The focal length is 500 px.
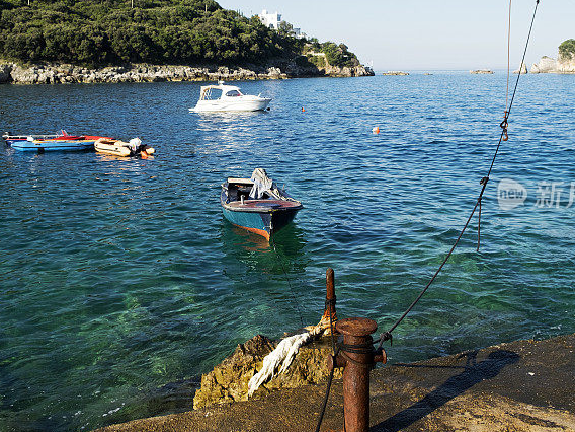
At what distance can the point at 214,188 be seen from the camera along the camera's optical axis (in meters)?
22.7

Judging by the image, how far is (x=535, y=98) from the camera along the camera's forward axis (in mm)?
72212

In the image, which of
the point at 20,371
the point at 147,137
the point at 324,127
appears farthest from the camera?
the point at 324,127

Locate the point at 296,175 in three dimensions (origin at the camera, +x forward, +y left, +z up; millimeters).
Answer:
(25843, -459, 2066)

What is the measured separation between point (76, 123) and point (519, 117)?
41718 millimetres

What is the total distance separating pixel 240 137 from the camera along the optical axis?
3883 cm

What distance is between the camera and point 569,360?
6.40m

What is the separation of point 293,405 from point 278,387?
58 centimetres

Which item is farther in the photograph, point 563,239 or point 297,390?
point 563,239

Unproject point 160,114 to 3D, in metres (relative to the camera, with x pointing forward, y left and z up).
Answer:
(51.88, 12.91, 10.41)

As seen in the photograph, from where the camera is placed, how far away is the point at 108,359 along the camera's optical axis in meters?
9.72

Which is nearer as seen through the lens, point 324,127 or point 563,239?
point 563,239

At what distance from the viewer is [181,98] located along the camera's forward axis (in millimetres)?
69146

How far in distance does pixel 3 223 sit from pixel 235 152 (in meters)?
16.5

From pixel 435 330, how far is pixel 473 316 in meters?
1.11

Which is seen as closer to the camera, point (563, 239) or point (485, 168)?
point (563, 239)

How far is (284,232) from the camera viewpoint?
53.3ft

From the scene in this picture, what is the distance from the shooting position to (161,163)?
1121 inches

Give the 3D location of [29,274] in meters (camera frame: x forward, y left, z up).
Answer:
(13.52, 6.63, -1.49)

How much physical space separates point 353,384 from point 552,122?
47.1 meters

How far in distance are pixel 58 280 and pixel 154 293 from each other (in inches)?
106

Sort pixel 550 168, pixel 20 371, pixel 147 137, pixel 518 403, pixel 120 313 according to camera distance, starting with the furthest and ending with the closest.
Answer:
pixel 147 137
pixel 550 168
pixel 120 313
pixel 20 371
pixel 518 403

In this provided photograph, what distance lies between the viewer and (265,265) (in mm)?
14218
